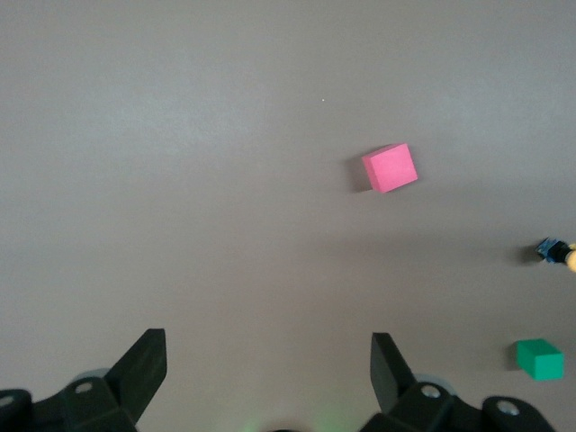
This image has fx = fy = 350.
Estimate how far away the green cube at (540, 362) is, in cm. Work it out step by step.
True size ≈ 7.1 cm
Edge pixels: (540, 339), (540, 380)
Size in the image = 380 − 339 = 41 px
Depth = focal length × true size ÷ size in the image = 350 × 7.1 ÷ 41 = 60.6 cm
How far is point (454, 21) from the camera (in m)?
0.547
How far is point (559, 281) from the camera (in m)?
0.632
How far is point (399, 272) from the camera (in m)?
0.627
